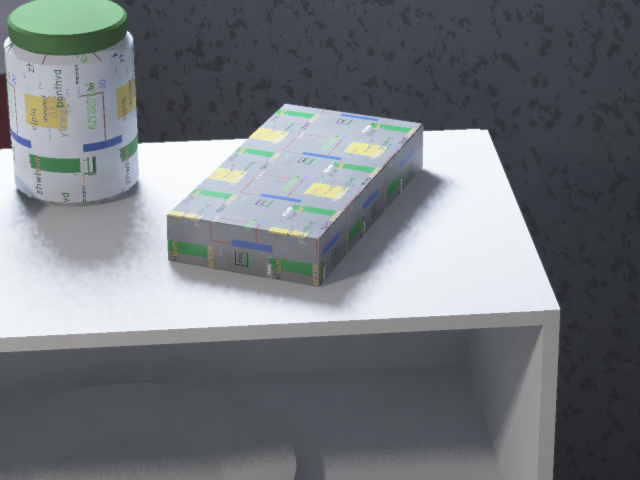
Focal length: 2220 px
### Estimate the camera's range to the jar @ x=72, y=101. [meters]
1.50

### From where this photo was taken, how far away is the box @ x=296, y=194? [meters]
1.47

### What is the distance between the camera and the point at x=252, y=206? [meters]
1.45

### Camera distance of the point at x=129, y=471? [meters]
1.59

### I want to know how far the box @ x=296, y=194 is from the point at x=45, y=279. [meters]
0.17

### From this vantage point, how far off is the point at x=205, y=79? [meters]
2.12

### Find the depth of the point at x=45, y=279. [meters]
1.44

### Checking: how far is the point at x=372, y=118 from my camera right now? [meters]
1.58

